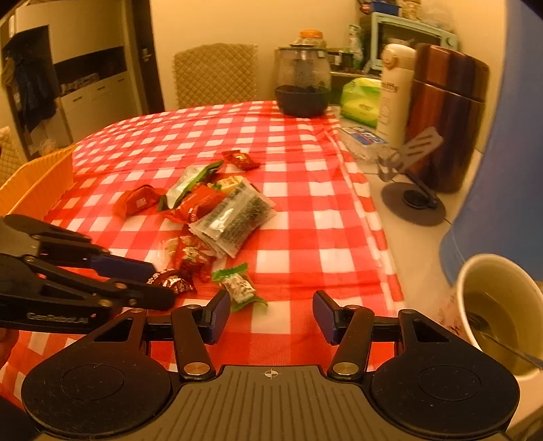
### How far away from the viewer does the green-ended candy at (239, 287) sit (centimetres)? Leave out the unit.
18.6

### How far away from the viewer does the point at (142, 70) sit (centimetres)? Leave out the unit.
246.6

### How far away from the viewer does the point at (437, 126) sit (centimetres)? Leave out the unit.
25.5

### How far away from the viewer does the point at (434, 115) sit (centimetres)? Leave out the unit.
25.1

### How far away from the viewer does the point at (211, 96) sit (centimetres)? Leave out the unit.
111.2

